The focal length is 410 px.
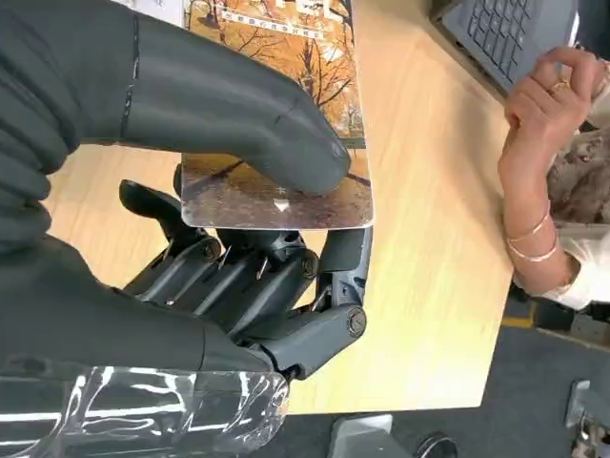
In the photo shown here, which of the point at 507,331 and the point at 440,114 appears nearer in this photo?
the point at 440,114

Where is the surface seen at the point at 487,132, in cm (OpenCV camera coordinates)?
(19.8, -10.5, 43.4)

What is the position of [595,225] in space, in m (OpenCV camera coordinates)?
(0.437, -0.005, 0.587)

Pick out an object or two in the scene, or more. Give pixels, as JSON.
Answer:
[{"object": "card", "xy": [295, 195]}]

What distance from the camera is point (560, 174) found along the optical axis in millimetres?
707

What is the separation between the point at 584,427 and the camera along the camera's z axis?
2757 mm

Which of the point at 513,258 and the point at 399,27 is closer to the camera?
the point at 399,27

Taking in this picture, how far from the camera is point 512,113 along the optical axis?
36.6 centimetres

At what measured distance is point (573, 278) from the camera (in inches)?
19.90

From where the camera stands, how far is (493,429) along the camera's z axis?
6.770ft

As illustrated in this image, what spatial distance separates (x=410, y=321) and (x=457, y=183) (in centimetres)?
14.8

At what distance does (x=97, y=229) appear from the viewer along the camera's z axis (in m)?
0.225

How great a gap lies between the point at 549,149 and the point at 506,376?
208.7 centimetres

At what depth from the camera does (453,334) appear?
0.447 meters

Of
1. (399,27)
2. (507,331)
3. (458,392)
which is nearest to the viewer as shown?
(399,27)

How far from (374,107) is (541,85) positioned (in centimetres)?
15.9

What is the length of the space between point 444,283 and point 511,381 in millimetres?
2077

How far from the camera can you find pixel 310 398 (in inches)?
13.14
